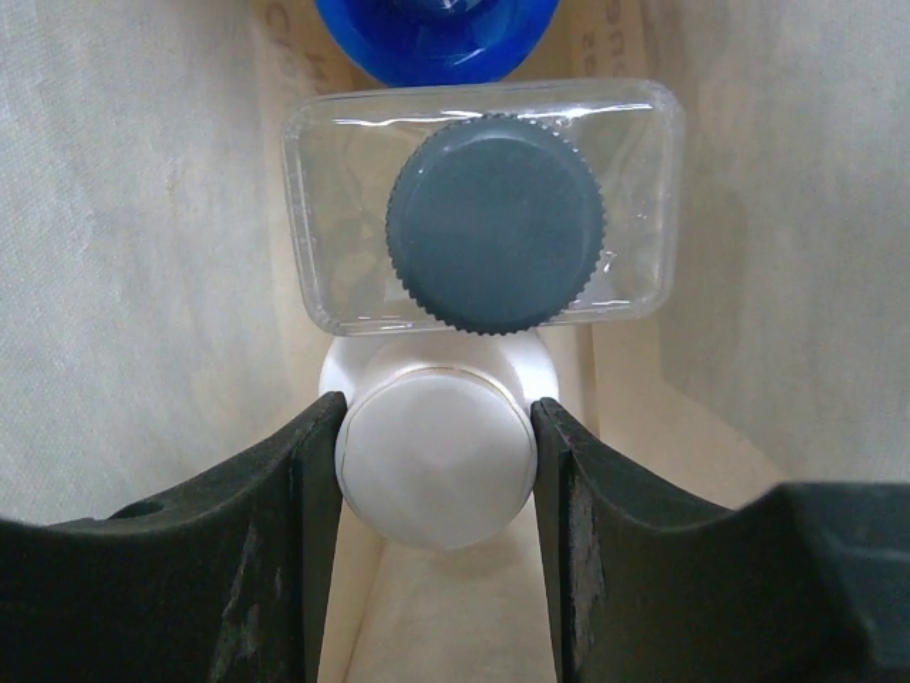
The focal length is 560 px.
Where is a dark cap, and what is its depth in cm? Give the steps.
Pixel: (484, 214)
Edges: (471, 118), (519, 331)
Span in pixels = √((519 − 471)² + (331 − 118)²) = 218 px
Physical span ≈ 3.4 cm
Depth = focal length × physical span / span in pixels = 560 × 3.4 / 218 = 8.7 cm
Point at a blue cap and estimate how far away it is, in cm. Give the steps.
Pixel: (434, 29)
Edges: (336, 44), (536, 44)
Span in pixels = 536 − 336 = 200 px
Physical span ≈ 4.3 cm
Depth = focal length × physical span / span in pixels = 560 × 4.3 / 200 = 12.0 cm
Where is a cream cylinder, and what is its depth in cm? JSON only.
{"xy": [438, 427], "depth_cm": 12.4}
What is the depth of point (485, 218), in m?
0.09
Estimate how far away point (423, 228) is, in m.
0.09
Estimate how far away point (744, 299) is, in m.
0.16
